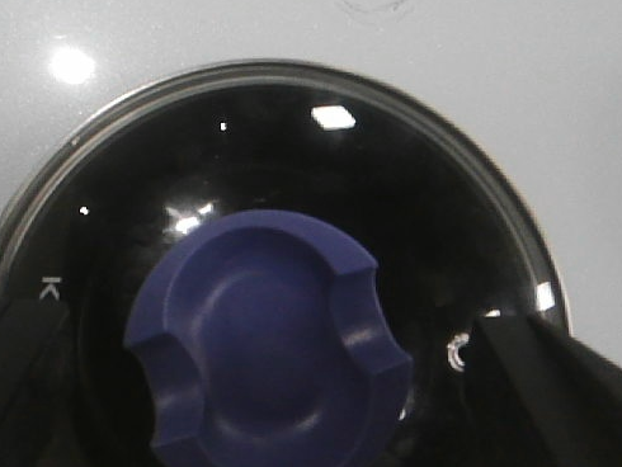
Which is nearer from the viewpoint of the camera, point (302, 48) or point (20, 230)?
point (20, 230)

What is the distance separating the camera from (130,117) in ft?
0.613

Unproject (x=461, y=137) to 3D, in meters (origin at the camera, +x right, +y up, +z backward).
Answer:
(0.046, 0.029, -0.192)

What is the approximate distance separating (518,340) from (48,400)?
0.237ft

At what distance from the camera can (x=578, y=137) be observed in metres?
0.291

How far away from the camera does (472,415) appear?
107mm

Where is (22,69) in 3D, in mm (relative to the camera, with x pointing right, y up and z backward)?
(-131, 75, -275)

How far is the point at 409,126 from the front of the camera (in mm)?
190

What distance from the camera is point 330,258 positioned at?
13.4 centimetres

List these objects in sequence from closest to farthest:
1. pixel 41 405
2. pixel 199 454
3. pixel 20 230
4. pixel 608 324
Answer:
pixel 41 405 < pixel 199 454 < pixel 20 230 < pixel 608 324

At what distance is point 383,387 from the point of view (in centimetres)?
13.3

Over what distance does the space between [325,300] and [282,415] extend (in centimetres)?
2.6

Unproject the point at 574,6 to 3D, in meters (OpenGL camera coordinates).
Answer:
(0.124, 0.107, -0.300)

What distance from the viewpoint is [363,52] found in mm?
289

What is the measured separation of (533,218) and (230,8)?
174mm

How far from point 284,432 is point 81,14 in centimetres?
23.0

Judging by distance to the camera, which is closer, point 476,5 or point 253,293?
point 253,293

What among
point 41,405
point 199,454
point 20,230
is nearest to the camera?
point 41,405

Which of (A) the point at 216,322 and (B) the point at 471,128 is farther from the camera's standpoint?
(B) the point at 471,128

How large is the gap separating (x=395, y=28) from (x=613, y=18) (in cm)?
10.3

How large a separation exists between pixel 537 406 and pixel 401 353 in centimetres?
5.0

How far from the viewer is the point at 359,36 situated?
290mm

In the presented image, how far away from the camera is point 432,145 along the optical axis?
0.190 metres
